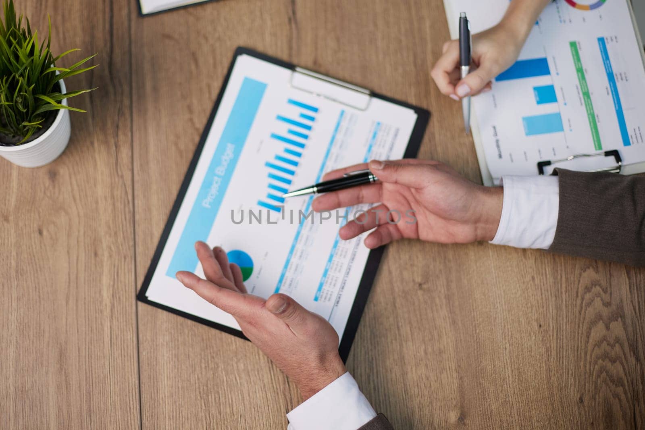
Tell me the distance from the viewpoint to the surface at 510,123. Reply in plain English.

In camera coordinates, the surface at 510,123 has a depth of 71.6 cm.

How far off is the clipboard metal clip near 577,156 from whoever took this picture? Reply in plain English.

In camera coordinates, the clipboard metal clip near 577,156 has a depth of 70.0 cm.

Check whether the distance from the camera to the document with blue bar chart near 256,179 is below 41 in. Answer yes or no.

yes

